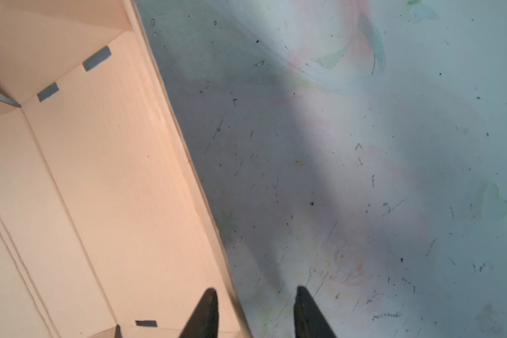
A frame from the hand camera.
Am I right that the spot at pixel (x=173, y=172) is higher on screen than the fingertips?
Yes.
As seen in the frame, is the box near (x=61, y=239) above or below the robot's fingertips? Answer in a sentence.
In the frame, the box near (x=61, y=239) is above the robot's fingertips.
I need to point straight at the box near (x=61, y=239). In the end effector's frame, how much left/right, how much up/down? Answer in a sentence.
You'd move 13.9 centimeters to the left and 3.9 centimeters down.
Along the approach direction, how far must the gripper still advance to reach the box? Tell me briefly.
Approximately 7.0 centimeters.
